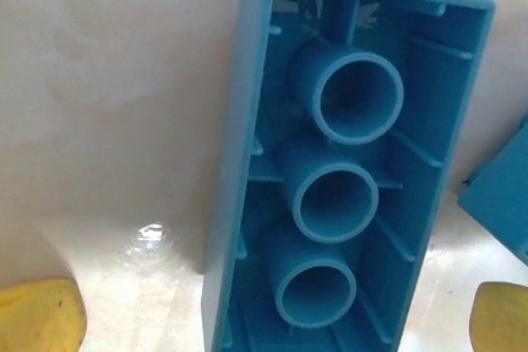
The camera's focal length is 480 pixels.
With respect to the gripper tips, the lateral displacement of the upturned light-blue brick seen at (315,247) is 0.007 meters right.
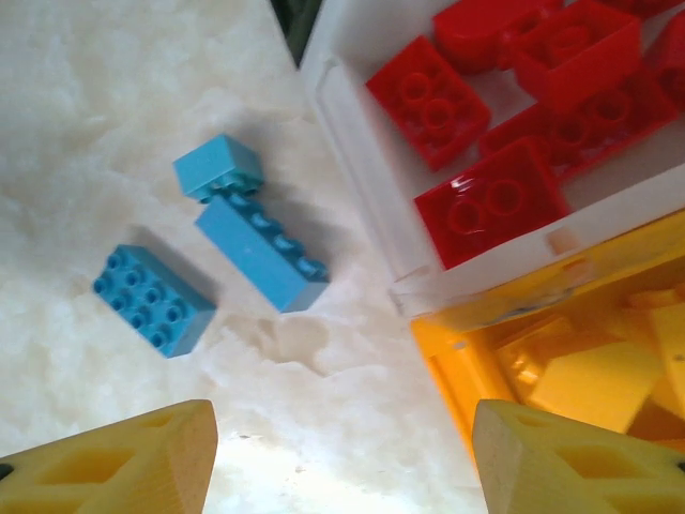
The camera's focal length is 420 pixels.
With respect to the gripper tips, the lateral displacement of the white bin seen at (359,183) is 0.007 meters right.
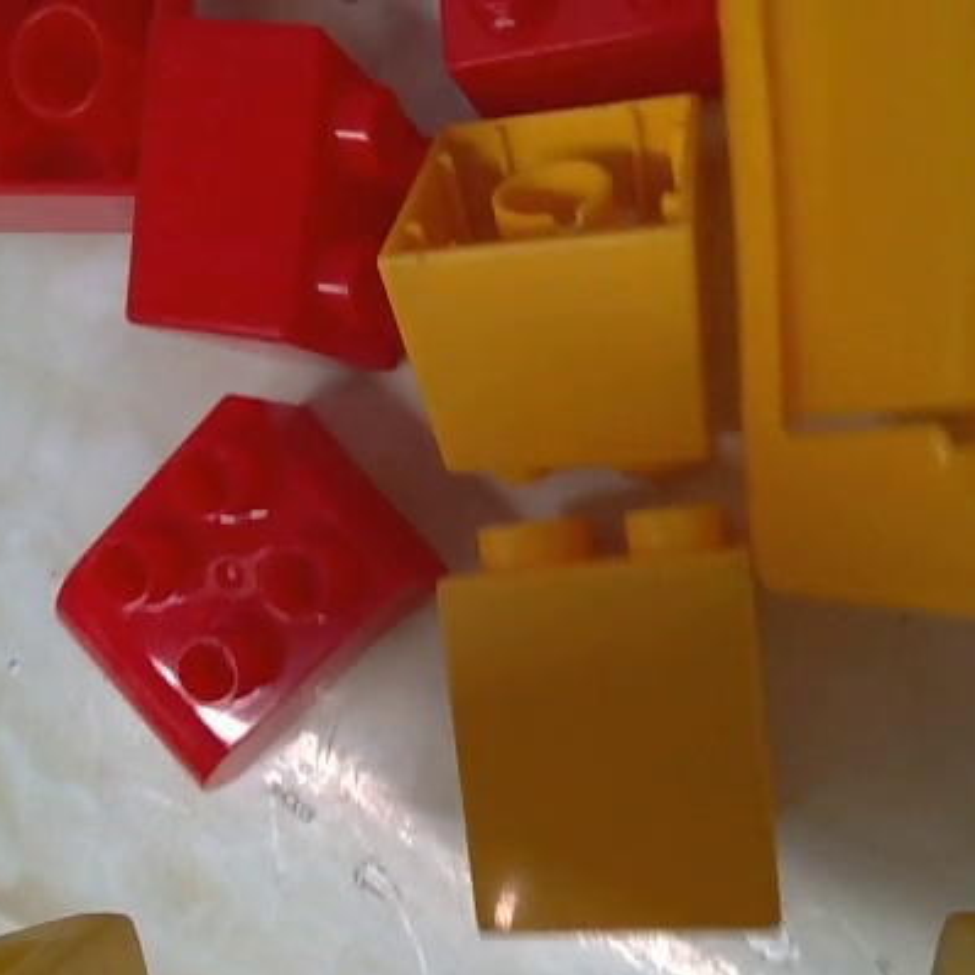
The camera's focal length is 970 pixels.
With respect to the gripper tips, the lateral displacement of the orange lego is 0.007 meters right.
